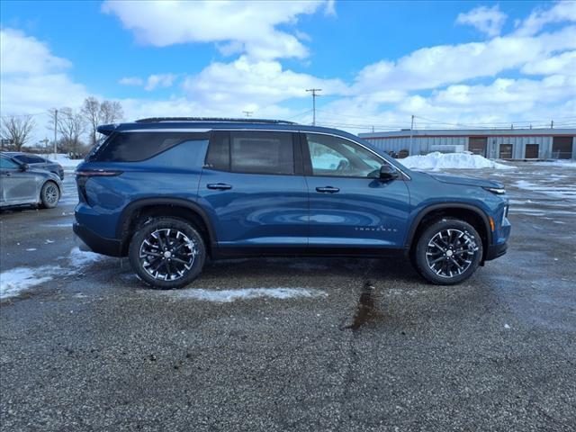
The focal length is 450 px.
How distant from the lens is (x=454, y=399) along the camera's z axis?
9.38ft

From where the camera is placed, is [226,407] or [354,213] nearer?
[226,407]

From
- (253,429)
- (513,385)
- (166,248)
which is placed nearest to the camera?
(253,429)

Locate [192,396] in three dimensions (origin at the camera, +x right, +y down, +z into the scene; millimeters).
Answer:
(-622, 1170, 2889)

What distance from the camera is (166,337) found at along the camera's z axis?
3.77 meters

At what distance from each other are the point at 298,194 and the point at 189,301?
5.27 feet

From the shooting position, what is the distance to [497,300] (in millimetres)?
4684

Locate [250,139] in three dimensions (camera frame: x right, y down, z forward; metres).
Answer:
(-0.42, -0.86, 4.96)

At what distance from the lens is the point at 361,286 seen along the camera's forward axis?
511 cm

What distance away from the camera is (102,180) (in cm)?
477

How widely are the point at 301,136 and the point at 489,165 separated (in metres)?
46.2

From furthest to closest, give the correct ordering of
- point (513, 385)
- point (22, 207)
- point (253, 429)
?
1. point (22, 207)
2. point (513, 385)
3. point (253, 429)

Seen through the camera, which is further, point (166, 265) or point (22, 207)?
point (22, 207)

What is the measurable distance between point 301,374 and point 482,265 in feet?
10.0

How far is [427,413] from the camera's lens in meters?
2.71

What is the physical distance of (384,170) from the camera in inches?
189

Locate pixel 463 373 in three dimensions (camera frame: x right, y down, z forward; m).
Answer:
(1.25, 1.12, 3.18)

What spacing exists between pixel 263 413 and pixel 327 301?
2.01 metres

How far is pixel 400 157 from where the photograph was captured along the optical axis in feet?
240

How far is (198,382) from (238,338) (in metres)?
0.71

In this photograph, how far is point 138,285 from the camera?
5105 mm

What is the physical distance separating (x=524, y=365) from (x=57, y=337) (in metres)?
3.73
